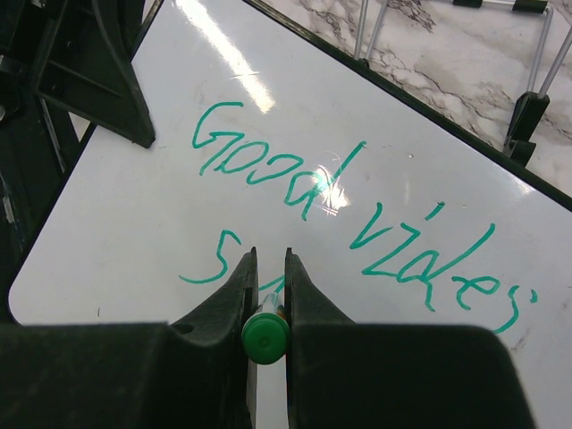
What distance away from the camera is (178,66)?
0.225 m

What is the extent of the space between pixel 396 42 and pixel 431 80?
0.183 feet

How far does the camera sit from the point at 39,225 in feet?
0.851

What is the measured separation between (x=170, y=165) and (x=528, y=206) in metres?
0.212

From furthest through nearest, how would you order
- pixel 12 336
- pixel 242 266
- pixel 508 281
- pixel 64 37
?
pixel 64 37 > pixel 508 281 > pixel 242 266 > pixel 12 336

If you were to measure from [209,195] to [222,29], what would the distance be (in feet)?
0.340

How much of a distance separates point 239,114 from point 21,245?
0.307m

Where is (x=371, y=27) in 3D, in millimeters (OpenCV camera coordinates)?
(85, -193, 356)

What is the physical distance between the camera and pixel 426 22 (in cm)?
34.4

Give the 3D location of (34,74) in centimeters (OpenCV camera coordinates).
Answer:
(-16.1, -9.0, 22.0)

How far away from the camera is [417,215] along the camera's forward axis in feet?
0.641

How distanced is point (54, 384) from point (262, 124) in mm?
195

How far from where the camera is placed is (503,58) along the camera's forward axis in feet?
1.045

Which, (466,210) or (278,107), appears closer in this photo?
(466,210)

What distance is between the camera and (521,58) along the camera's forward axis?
315 millimetres

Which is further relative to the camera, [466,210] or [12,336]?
[466,210]

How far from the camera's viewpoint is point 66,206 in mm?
251

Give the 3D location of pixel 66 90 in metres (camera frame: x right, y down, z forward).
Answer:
(-0.147, -0.083, 0.229)

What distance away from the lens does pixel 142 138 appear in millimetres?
229

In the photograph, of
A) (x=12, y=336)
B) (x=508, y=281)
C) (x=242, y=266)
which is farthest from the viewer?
(x=508, y=281)

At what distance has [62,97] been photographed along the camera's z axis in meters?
0.228

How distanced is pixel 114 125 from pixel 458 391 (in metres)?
0.248

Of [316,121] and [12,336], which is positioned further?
[316,121]
